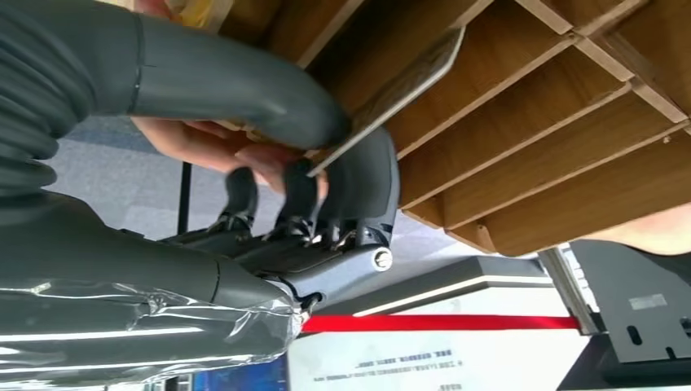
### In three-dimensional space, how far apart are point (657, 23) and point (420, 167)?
about 10.3 cm

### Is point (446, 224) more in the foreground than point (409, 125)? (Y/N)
N

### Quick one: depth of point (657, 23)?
about 13.7 cm

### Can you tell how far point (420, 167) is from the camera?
about 16.0 cm

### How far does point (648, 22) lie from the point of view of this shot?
about 14.0 cm

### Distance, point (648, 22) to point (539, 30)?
about 7.0 cm

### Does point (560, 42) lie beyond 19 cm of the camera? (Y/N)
N

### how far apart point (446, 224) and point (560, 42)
about 9.3 cm

